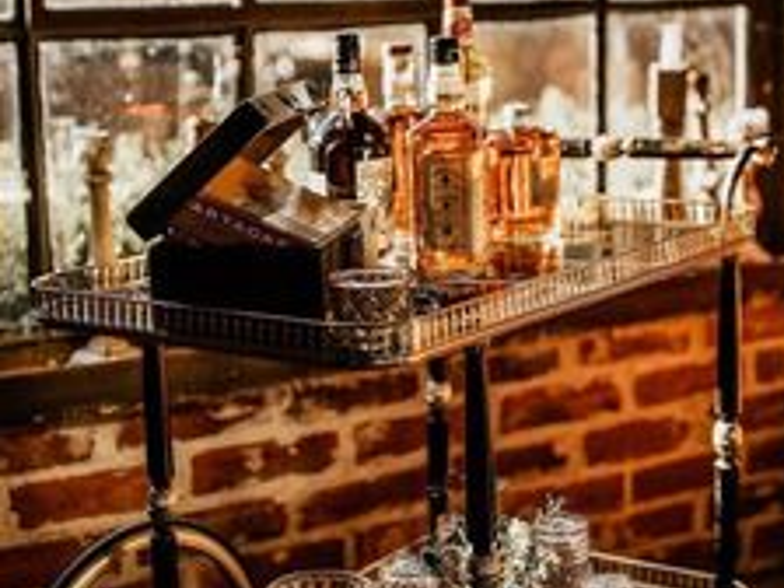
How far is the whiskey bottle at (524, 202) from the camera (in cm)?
219.9
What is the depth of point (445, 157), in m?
1.975
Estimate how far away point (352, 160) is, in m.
2.070
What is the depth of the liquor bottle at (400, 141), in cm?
218.6
